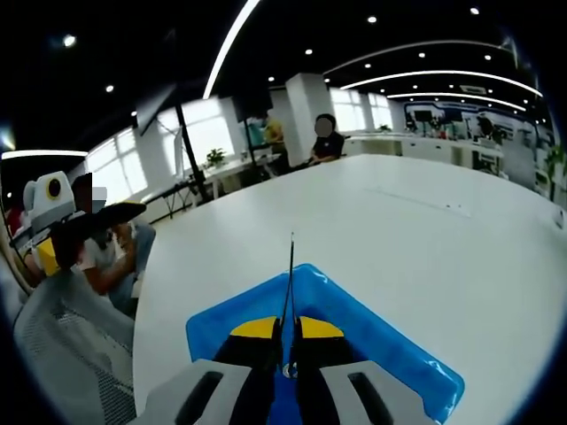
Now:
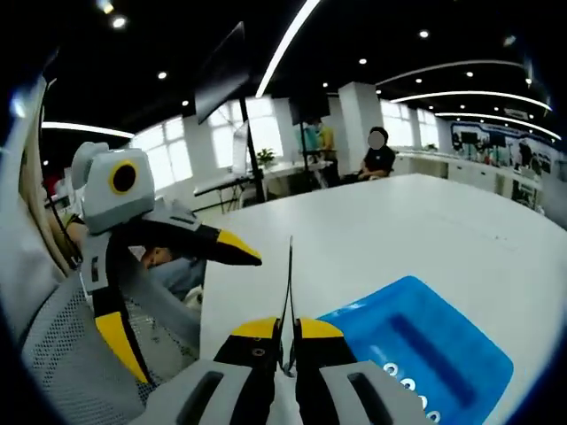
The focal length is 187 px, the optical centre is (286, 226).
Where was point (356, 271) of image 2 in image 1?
[272, 263]
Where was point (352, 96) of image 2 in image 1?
[299, 88]
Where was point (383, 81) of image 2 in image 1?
[330, 69]
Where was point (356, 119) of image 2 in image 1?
[305, 110]
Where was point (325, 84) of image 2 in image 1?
[271, 78]
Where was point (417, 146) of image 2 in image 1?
[370, 129]
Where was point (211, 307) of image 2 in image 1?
[144, 313]
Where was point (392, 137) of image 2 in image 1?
[342, 123]
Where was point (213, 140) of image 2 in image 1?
[164, 147]
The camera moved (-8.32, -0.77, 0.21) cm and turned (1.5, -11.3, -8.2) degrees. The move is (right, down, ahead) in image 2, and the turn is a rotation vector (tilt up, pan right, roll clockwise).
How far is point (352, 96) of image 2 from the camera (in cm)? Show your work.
Same point in image 1: (299, 88)
Lens distortion: too large to triangulate
Depth by eye ~ 303.3 cm
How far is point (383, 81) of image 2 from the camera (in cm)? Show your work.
Same point in image 1: (330, 69)
Lens distortion: too large to triangulate
Depth by eye ~ 279.6 cm
